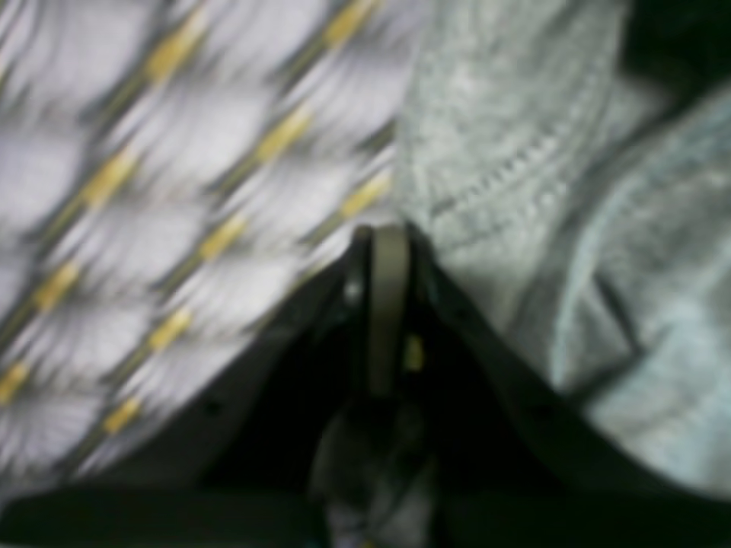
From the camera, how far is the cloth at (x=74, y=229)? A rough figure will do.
102mm.
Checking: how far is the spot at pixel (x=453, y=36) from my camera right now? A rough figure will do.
106mm.
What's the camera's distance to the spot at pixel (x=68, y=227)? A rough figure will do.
102mm.
